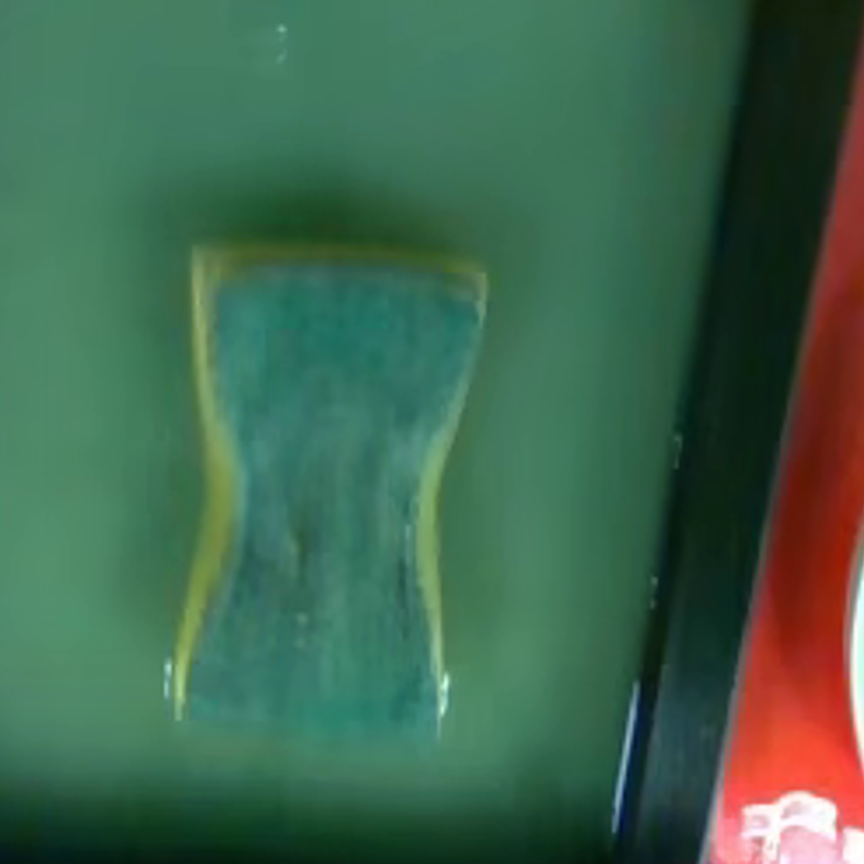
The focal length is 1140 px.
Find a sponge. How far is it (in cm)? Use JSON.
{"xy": [337, 330], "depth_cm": 21.0}
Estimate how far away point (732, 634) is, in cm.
23.1
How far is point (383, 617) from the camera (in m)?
0.23
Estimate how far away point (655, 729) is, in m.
0.26
